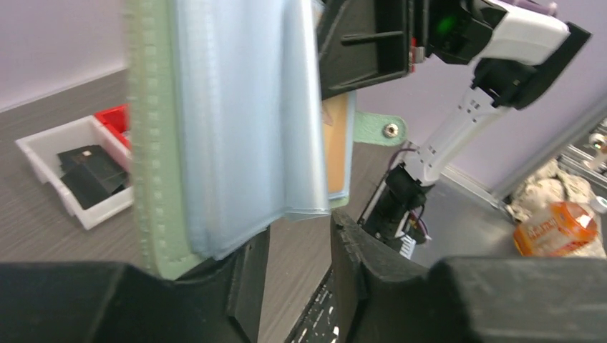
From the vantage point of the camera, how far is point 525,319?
30 millimetres

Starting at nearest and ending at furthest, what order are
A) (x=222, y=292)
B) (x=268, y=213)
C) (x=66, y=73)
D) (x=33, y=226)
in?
(x=222, y=292) < (x=268, y=213) < (x=33, y=226) < (x=66, y=73)

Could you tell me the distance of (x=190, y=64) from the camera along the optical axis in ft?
0.237

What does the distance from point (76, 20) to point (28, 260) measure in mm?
504

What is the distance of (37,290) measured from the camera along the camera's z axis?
0.032m

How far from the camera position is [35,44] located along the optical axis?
616 millimetres

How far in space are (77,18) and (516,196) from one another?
45.66 inches

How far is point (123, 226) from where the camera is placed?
529mm

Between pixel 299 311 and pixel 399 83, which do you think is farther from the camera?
pixel 399 83

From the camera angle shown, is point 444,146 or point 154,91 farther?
point 444,146

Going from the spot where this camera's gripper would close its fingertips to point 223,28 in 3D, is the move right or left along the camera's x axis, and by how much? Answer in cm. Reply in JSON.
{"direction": "left", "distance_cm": 1.8}

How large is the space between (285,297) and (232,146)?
50.2cm

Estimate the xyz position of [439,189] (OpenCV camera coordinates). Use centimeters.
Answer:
(36.8, 4.4, 83.5)

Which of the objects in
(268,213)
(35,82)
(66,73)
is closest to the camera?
(268,213)

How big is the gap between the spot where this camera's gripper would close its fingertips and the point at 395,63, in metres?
0.101

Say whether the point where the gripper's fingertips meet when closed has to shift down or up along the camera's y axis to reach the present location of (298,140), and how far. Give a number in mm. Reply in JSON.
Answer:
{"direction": "up", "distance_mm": 29}

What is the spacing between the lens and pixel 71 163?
1.787 ft

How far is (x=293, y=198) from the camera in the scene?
0.103 metres

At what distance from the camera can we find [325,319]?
523 mm

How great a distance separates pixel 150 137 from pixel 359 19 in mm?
129

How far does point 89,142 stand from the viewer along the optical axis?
1.905 feet

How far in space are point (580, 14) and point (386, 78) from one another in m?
0.703

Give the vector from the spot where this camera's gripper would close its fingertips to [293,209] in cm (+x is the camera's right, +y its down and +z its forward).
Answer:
(-0.1, -0.6, -4.6)

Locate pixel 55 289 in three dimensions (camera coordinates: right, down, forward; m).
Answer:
(-0.026, 0.012, 0.032)

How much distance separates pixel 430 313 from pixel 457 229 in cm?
80.8

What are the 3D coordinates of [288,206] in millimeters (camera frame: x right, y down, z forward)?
(-5, 11, 104)

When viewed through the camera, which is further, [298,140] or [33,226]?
[33,226]
